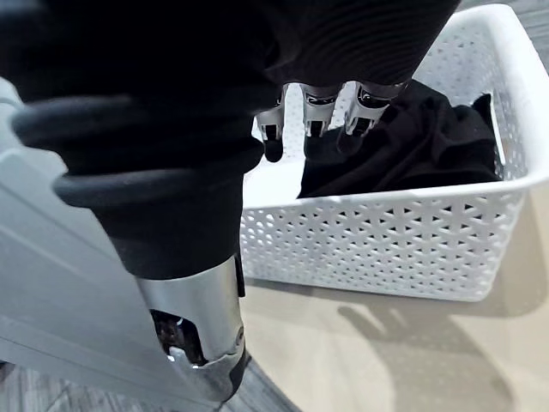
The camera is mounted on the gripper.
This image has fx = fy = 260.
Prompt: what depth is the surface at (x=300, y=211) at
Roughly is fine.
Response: Roughly 19 centimetres

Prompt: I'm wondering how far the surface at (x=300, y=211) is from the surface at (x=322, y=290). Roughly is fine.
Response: Roughly 11 centimetres

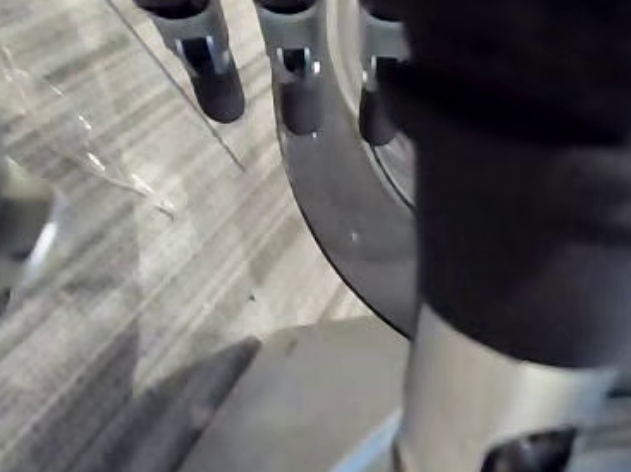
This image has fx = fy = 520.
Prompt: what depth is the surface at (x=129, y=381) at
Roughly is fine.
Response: Roughly 49 centimetres

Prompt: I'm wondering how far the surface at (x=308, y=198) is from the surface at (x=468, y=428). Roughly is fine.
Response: Roughly 30 centimetres

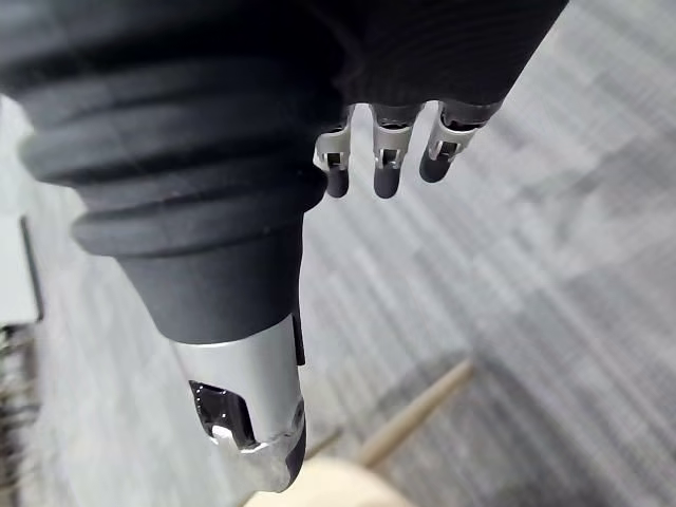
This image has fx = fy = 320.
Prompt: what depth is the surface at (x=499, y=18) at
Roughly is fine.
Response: Roughly 6 centimetres

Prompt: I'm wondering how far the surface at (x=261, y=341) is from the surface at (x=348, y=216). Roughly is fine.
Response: Roughly 73 centimetres

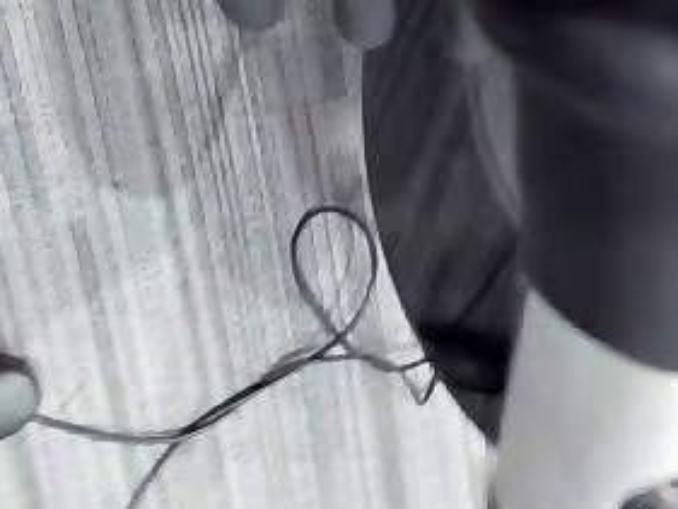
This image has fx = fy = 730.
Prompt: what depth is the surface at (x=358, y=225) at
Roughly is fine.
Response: Roughly 69 centimetres

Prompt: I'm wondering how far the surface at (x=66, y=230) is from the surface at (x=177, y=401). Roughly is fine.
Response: Roughly 18 centimetres

